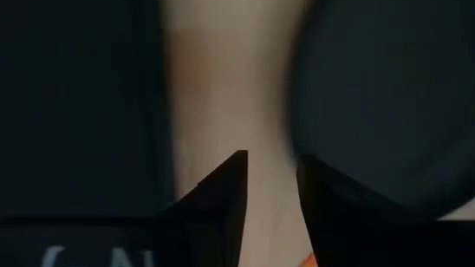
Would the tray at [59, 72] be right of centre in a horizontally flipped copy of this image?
Yes.

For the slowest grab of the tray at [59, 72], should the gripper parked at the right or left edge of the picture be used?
Right.

